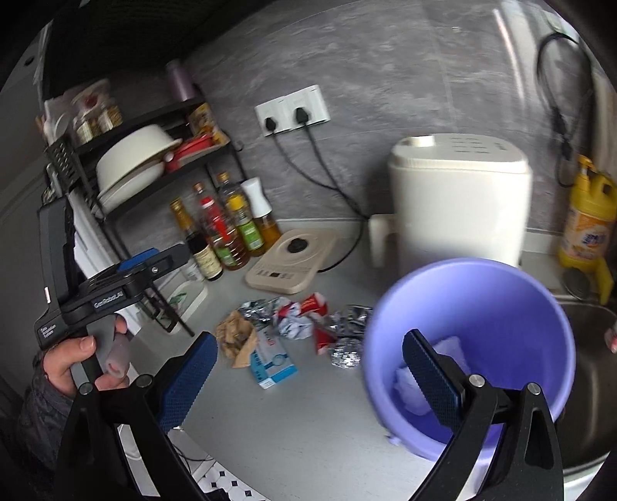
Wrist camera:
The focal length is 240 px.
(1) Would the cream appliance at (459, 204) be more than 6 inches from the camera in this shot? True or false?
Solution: True.
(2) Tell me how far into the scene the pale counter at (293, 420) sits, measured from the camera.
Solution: 11.1 inches.
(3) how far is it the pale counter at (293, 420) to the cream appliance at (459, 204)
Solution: 13.7 inches.
